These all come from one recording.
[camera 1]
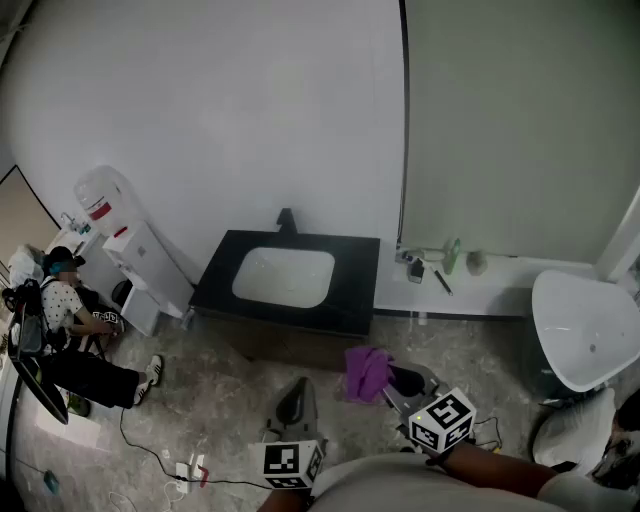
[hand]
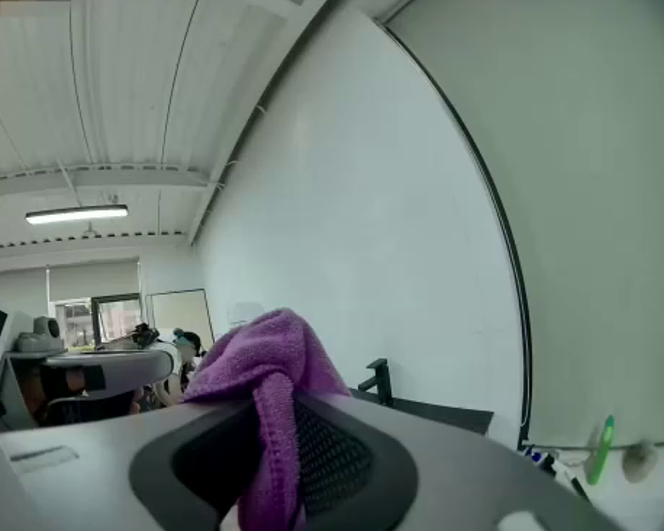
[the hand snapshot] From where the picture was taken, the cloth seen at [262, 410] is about 76mm away.
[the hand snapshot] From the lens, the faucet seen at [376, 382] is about 823mm away.
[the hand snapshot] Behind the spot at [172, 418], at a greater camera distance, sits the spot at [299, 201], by 1265mm.
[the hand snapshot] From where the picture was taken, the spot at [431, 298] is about 779mm away.
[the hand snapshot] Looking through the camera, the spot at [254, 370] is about 87mm away.
